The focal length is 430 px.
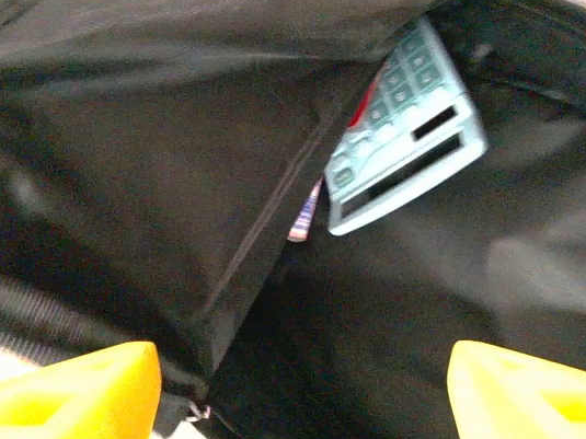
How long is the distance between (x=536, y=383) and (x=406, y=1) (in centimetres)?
17.9

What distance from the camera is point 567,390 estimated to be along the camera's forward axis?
0.07m

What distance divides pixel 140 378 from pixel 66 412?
0.070 feet

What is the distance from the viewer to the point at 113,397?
0.07 m

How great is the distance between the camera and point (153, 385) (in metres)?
0.10

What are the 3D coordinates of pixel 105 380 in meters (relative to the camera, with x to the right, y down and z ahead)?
(-0.032, 0.028, 0.075)

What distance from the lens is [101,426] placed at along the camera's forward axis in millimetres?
72

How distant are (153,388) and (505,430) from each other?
0.07m

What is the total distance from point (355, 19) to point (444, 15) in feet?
0.29

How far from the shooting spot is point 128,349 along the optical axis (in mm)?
87

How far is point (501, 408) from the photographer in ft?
0.24

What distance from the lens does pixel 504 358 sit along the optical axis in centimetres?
8.2

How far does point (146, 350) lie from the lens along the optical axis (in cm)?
9.0

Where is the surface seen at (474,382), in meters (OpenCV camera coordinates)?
(0.035, 0.031, 0.082)

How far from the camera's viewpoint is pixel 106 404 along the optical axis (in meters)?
0.07

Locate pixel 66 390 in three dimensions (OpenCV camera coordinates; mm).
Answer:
(-38, 28, 73)
